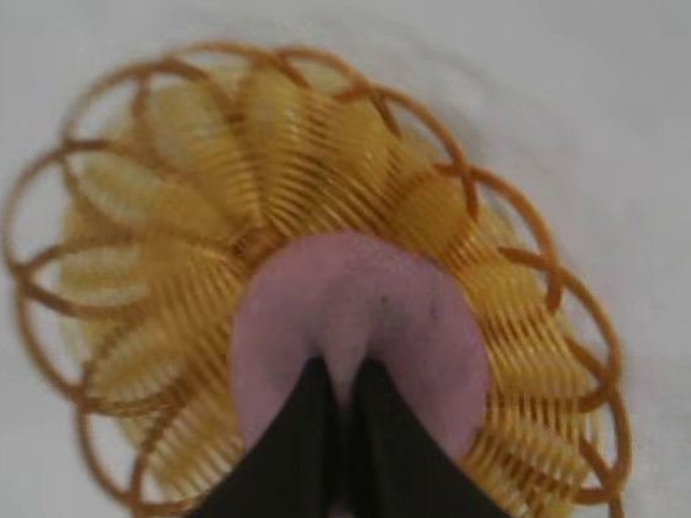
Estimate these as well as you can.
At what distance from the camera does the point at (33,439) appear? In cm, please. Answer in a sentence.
It's about 20.5 centimetres away.
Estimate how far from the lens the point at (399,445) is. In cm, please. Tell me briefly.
Estimated at 9.0 centimetres.
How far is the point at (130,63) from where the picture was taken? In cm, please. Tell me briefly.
Depth: 19.2 centimetres.
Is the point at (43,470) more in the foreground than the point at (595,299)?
Nope
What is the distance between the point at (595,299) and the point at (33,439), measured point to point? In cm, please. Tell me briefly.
Roughly 17.7 centimetres in a straight line.
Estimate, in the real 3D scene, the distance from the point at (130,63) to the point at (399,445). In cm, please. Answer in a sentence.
I get 15.2 centimetres.
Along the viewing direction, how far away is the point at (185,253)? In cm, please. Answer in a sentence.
That's 18.1 centimetres.
